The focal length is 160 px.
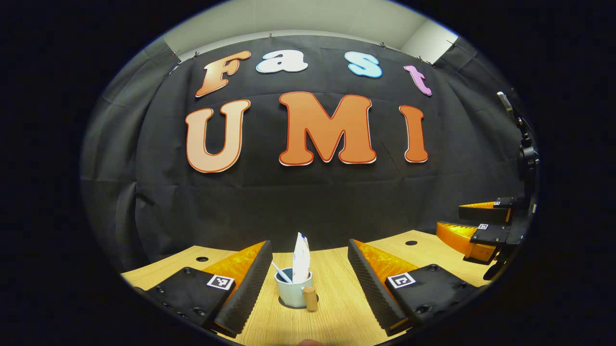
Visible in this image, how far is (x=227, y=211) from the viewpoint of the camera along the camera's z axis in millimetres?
540

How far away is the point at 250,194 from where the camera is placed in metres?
0.55

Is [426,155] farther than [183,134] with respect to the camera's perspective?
Yes

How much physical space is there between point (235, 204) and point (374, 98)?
31.29 inches

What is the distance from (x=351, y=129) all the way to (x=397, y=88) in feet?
1.46

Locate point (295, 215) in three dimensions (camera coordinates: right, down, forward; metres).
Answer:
(-0.049, 0.171, 0.572)

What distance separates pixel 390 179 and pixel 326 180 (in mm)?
293

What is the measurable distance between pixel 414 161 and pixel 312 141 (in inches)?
20.00

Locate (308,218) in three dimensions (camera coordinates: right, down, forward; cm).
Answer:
(0.3, 18.8, 57.9)

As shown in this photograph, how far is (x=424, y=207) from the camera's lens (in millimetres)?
650

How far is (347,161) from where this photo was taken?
578 millimetres

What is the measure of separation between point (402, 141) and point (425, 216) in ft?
1.64

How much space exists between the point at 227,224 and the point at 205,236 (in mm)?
160

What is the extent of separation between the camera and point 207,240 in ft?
1.75

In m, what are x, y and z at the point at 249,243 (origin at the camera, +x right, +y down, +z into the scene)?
(-0.246, 0.321, 0.559)

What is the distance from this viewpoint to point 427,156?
2.072 ft

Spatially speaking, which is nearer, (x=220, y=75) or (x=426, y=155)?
(x=220, y=75)

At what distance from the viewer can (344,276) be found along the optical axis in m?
0.38

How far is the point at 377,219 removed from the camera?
618 mm

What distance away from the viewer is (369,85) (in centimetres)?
57.3
